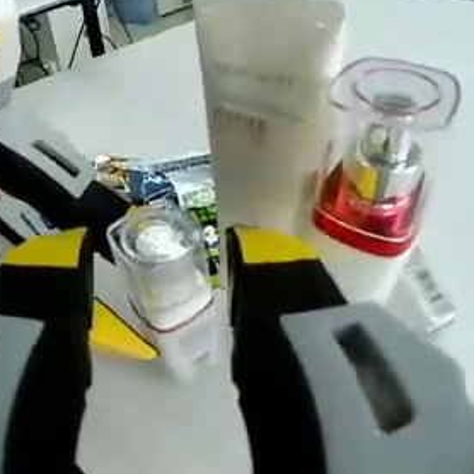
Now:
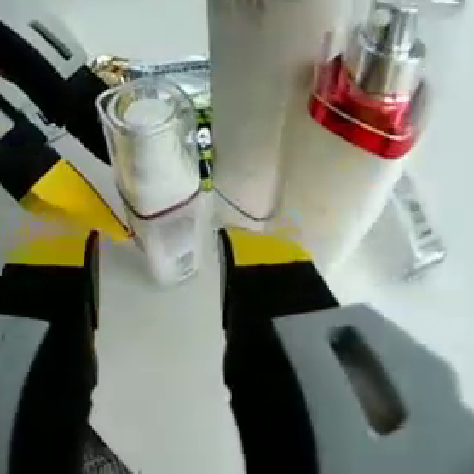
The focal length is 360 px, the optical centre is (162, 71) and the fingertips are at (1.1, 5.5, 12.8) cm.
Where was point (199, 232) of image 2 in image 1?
[214, 332]
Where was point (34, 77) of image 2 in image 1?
[42, 196]
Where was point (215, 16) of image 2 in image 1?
[216, 133]
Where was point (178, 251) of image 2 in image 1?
[195, 353]
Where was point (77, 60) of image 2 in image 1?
[85, 177]
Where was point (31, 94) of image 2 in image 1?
[37, 213]
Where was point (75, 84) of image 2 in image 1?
[86, 201]
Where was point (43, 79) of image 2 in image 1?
[52, 198]
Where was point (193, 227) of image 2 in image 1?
[209, 331]
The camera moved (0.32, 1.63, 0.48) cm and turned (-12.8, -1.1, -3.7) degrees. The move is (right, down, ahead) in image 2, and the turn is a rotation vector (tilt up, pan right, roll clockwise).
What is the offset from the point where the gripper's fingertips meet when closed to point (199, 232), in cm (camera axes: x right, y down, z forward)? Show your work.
Same point in image 1: (214, 332)
Lens distortion: too large to triangulate
Estimated depth: about 14.9 cm
Right of the camera: about 1.6 cm
Down from the camera: about 7.2 cm
From the fingertips = (right, down, depth) - fingertips = (1.6, 7.2, 14.9) - (1.1, 5.5, 12.8) = (0.5, 1.7, 2.1) cm
Between the fingers? no
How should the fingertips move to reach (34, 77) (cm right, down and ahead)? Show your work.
Same point in image 1: (42, 196)
Lens distortion: too large to triangulate
Estimated depth: about 16.3 cm
Right of the camera: about -6.0 cm
Down from the camera: about 0.3 cm
From the fingertips = (right, down, depth) - fingertips = (-6.0, 0.3, 16.3) - (1.1, 5.5, 12.8) = (-7.1, -5.2, 3.5) cm
Between the fingers? no
